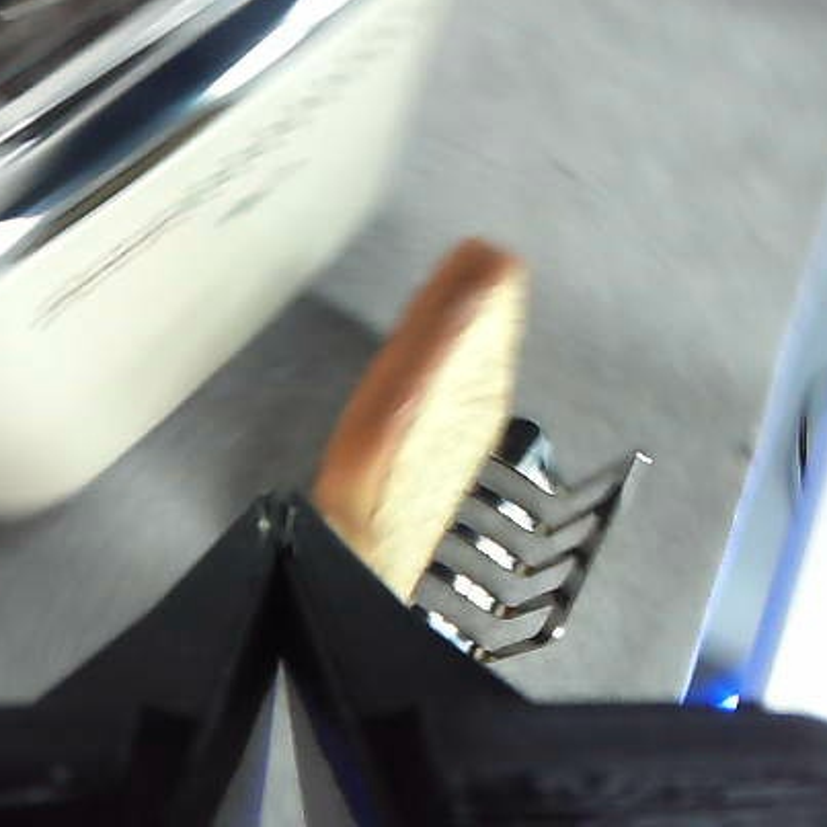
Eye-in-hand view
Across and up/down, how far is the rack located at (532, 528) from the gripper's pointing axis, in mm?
Right: 103 millimeters and down: 136 millimeters.
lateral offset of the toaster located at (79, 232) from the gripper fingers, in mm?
Left: 52 millimeters.
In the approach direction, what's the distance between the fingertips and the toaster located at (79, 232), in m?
Approx. 0.126 meters.
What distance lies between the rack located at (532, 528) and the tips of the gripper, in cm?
Approx. 28.2 centimeters.
